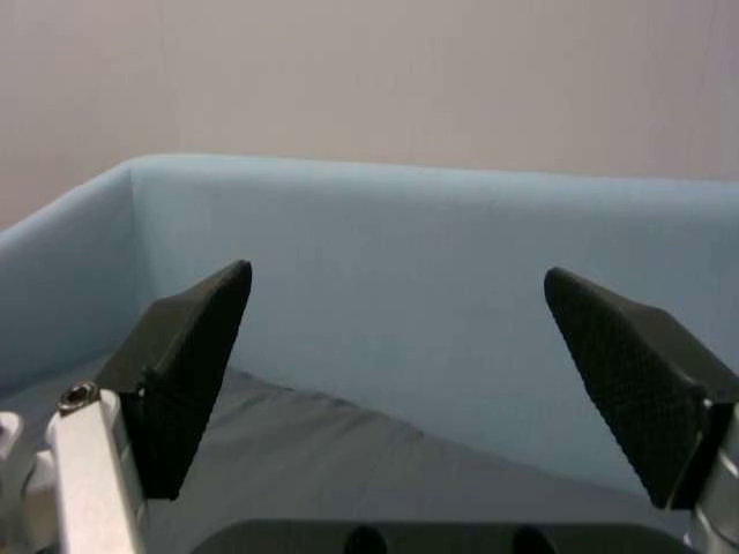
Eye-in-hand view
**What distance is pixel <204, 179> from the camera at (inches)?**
Approximately 33.7 in

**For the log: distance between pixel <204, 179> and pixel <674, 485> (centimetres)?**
Approximately 91.4 cm

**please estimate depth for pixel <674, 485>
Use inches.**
Approximately 3.2 in

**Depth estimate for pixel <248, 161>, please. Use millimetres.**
Approximately 833 mm

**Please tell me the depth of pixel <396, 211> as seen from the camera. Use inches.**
Approximately 27.3 in

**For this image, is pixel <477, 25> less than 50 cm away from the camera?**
No

